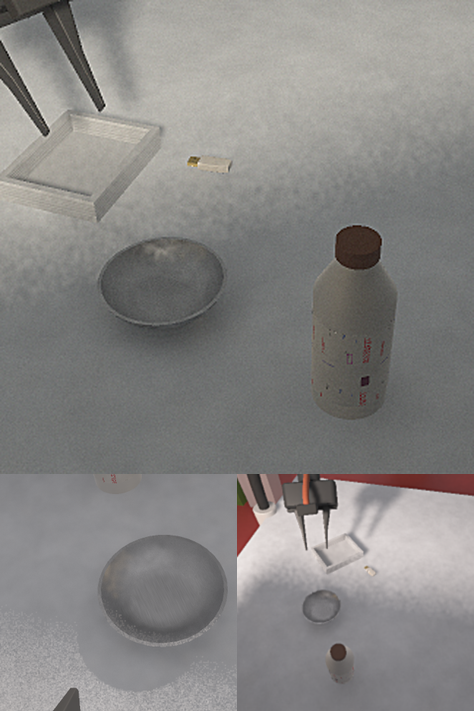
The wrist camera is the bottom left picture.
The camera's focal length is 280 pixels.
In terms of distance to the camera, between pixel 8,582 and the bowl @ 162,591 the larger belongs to pixel 8,582.
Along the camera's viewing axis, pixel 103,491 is 34.0 cm out.
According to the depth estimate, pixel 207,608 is 22.9 cm from the camera.
